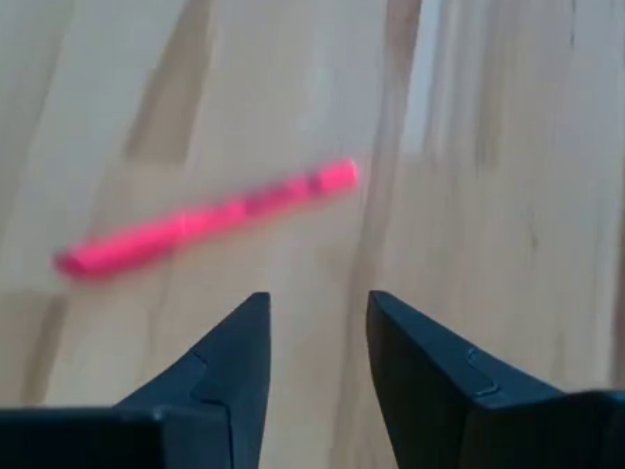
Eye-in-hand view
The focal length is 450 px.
Checking: how far is the surface at x=50, y=10 from the surface at x=572, y=198? In centimeters, please. Don't use digits. Twenty-seven centimetres.
How far from the camera would you say the surface at x=572, y=198 is? In centimeters, please. Don't use digits. Nineteen centimetres.
need distance the surface at x=451, y=224 to the surface at x=288, y=250
In centimeters, please. Don't use digits. Seven centimetres.
Which has more distance from the camera: the surface at x=451, y=224 or the surface at x=50, y=10? The surface at x=50, y=10.
Depth comparison between the surface at x=134, y=6 and the surface at x=288, y=250: which is farther? The surface at x=134, y=6.
What is the true 3D distance from the surface at x=134, y=6 to the surface at x=131, y=212? In centimeters, please. Don't use digits. Eleven centimetres.
Depth to the surface at x=131, y=212, please. In centimeters, please. Don't use digits. Twenty centimetres.
